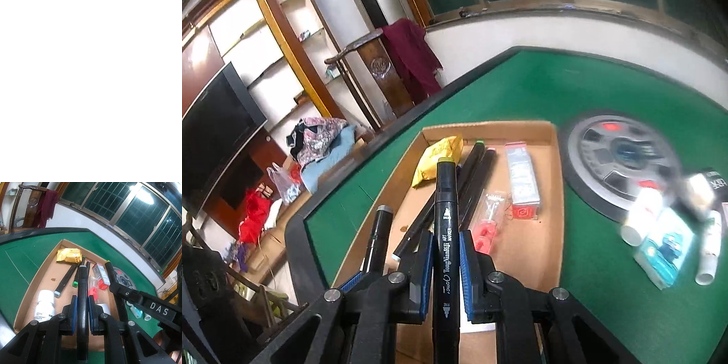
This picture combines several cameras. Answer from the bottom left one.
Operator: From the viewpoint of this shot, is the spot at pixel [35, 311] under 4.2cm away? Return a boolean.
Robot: false
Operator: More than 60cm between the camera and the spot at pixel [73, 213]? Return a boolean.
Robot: true
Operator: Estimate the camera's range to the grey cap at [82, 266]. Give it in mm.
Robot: around 151mm
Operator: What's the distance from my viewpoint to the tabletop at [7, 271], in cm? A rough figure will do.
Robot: around 13cm
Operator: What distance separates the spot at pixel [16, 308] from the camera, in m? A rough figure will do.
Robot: around 0.10m
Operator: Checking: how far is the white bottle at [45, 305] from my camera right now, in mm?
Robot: around 113mm
